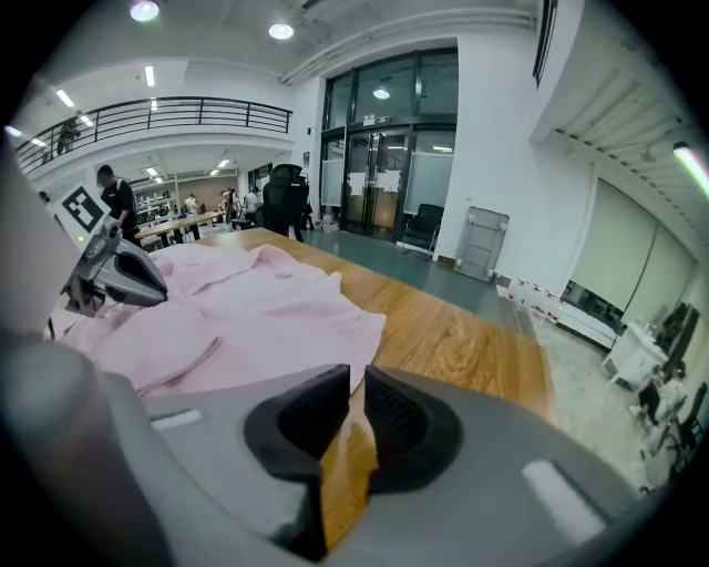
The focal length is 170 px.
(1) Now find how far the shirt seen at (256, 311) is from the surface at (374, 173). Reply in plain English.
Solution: The estimated distance from the shirt seen at (256, 311) to the surface at (374, 173) is 4.14 m.
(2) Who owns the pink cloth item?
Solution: The photo can't tell us who owns it.
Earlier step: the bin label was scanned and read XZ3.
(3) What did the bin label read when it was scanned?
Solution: XZ3
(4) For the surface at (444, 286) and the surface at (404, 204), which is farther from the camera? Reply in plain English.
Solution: Between the surface at (444, 286) and the surface at (404, 204), the greater distance from the camera belongs to the surface at (404, 204).
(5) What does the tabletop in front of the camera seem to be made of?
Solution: It seems to be made of wood or a wood-look material.
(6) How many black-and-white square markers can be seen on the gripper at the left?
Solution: One
